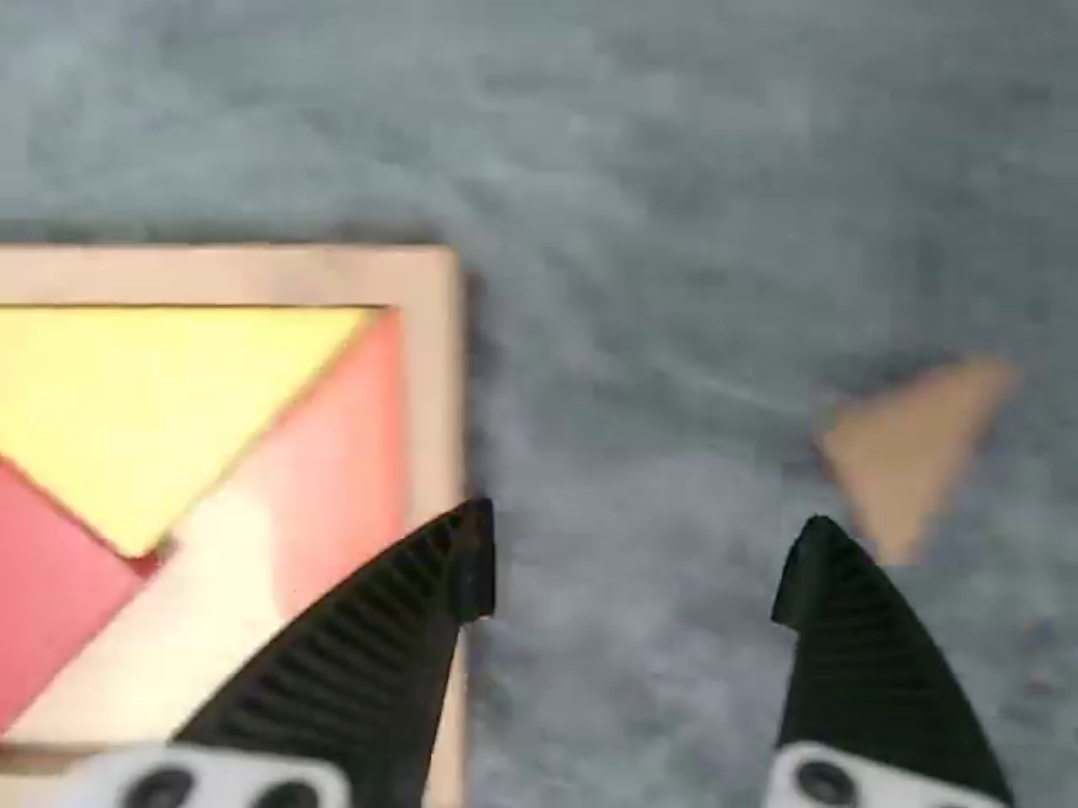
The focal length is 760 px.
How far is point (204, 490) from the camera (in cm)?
14.4
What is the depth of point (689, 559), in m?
0.16
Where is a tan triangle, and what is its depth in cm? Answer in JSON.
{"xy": [910, 445], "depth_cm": 14.3}
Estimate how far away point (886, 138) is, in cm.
13.5
